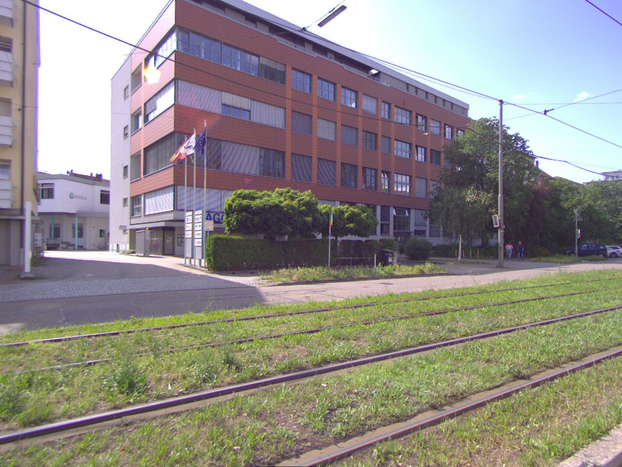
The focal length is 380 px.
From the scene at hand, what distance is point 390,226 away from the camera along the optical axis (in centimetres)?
4982

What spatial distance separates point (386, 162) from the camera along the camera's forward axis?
161 ft

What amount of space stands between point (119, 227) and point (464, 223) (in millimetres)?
35459

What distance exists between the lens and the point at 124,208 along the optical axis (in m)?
40.4

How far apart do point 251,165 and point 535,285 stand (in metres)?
27.8

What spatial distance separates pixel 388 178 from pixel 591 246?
77.5 feet

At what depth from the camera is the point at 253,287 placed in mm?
12738

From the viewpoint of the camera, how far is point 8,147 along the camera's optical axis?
17740 millimetres

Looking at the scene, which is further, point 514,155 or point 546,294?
point 514,155

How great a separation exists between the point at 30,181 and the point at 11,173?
1837 mm

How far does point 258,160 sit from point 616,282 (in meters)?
29.2

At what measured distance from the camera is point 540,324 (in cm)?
678

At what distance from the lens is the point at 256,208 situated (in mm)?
18526

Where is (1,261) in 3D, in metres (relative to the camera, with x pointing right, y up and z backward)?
(-14.99, -1.30, -17.80)

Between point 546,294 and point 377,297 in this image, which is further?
point 546,294

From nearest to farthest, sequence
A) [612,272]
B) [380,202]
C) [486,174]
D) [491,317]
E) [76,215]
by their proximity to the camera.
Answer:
[491,317], [612,272], [486,174], [380,202], [76,215]

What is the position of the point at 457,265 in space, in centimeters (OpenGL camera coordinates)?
(901, -190, -2408)

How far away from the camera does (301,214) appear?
19.2m

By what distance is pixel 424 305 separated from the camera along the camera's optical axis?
8600 mm

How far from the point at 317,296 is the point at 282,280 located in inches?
174

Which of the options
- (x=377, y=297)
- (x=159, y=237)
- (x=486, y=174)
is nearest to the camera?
(x=377, y=297)

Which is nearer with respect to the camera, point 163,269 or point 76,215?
point 163,269

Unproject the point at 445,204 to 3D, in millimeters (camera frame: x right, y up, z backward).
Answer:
(9944, 2038, -28916)
